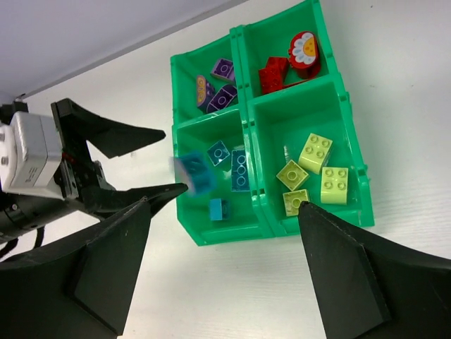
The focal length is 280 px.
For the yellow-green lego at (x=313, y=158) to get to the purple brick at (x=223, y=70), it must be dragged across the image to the left.
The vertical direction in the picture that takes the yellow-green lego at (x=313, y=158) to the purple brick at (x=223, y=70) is up.
